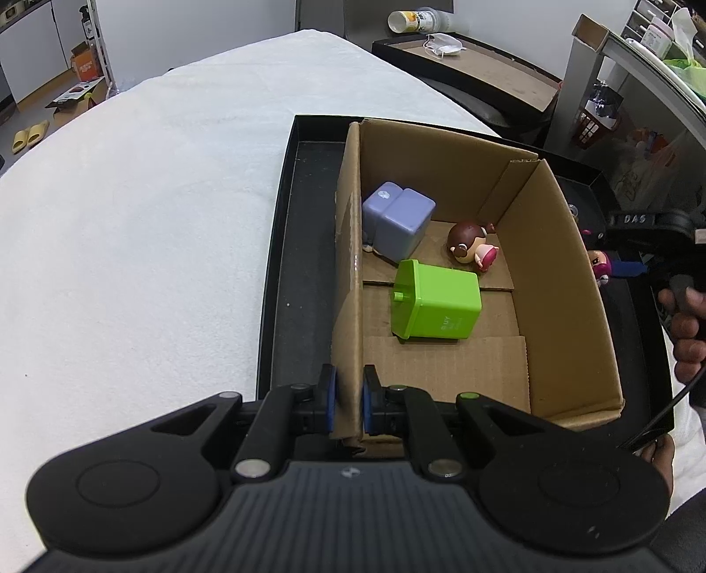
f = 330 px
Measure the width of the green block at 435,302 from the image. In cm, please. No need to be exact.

Approx. 6 cm.

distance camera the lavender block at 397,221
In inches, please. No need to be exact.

Approx. 9 in.

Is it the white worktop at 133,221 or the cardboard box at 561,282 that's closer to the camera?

The cardboard box.

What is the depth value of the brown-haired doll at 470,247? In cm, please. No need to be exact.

Approx. 24 cm.

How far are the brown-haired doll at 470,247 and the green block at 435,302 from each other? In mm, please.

Approx. 76 mm.

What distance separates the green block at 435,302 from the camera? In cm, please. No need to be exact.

Approx. 19 cm.

